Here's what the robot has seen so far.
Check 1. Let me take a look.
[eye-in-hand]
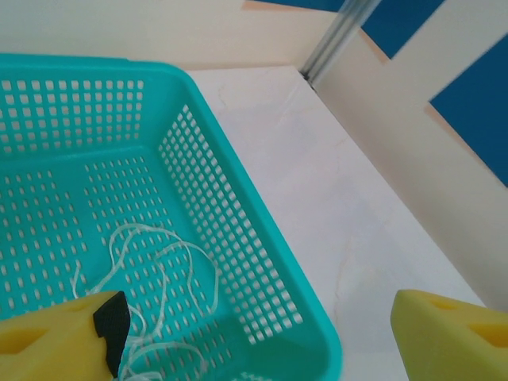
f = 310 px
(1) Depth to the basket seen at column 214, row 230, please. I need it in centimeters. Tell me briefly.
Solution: About 32.8 cm from the camera.
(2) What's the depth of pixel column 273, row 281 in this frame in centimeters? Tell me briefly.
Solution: Close to 28.1 cm.
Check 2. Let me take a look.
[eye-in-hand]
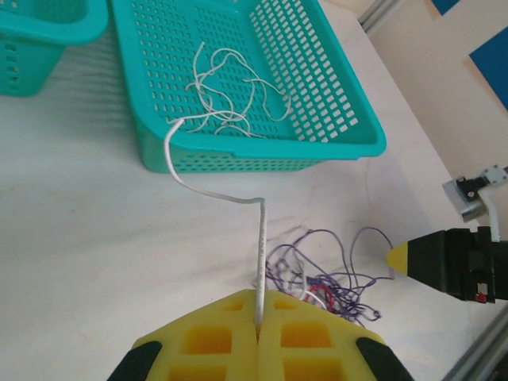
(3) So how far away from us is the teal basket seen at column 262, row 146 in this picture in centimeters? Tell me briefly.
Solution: Maybe 22.6 cm.
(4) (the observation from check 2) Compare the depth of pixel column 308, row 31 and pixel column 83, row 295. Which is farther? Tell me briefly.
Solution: Pixel column 308, row 31, I'd say.
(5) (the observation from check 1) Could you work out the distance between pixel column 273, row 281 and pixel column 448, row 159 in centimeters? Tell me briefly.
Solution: approx 47.3 cm
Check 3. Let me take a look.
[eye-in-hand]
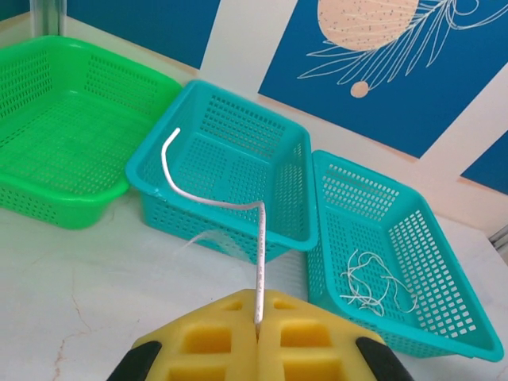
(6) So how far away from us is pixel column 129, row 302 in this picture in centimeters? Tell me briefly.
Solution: 36.6 cm from the camera.
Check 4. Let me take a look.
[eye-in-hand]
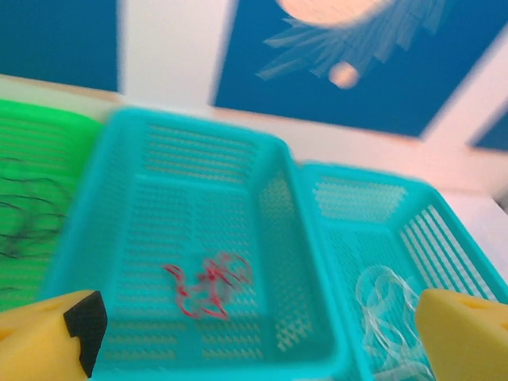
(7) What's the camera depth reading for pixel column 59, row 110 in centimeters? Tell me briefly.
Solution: It's about 41.0 cm away.
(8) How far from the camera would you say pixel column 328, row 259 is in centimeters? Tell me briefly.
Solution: Around 34.8 cm.
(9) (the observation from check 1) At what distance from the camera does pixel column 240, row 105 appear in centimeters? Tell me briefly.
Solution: I'd estimate 52.8 cm.
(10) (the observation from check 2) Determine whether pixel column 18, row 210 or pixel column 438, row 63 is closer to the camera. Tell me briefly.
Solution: pixel column 18, row 210
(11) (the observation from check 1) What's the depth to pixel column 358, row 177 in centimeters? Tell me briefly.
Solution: Pixel column 358, row 177 sits about 56.8 cm away.
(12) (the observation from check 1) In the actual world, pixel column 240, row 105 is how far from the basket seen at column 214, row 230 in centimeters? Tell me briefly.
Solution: 27.2 cm or so.
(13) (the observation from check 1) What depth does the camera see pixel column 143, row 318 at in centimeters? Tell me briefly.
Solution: 28.4 cm.
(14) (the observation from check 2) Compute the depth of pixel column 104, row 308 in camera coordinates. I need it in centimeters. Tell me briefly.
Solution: It's about 22.1 cm away.
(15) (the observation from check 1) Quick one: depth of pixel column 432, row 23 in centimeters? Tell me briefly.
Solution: Looks like 54.0 cm.
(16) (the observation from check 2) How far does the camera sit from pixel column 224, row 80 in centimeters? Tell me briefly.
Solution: Pixel column 224, row 80 sits about 38.9 cm away.
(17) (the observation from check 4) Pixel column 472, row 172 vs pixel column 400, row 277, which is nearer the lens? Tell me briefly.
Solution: That would be pixel column 400, row 277.
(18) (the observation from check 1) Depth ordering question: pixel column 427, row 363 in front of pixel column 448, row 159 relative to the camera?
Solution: yes
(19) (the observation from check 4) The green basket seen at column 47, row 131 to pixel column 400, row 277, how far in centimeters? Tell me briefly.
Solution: approx 56.0 cm
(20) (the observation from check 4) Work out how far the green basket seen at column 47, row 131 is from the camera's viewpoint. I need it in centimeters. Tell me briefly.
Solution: It's about 41.2 cm away.
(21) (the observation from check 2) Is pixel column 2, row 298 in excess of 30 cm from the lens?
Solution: no
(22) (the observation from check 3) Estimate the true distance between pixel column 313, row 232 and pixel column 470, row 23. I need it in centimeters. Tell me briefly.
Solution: Somewhere around 48.1 cm.
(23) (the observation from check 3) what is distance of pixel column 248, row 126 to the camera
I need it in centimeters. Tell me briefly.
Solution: Looks like 65.4 cm.
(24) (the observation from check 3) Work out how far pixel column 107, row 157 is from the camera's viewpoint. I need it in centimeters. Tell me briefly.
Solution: Looks like 51.6 cm.
